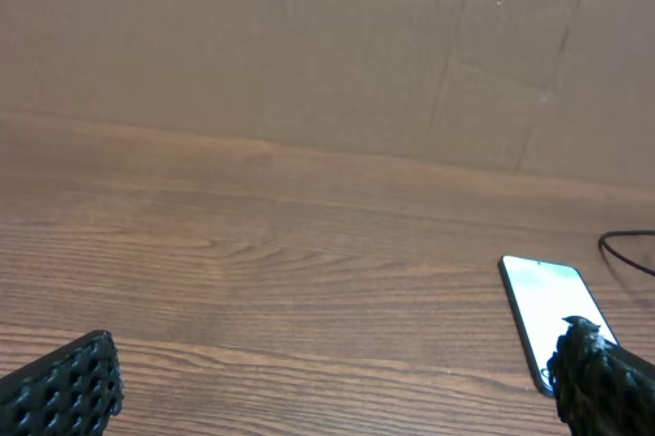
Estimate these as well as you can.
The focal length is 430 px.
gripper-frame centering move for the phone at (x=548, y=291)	Right: 203 millimetres and down: 167 millimetres
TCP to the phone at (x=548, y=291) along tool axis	237 millimetres
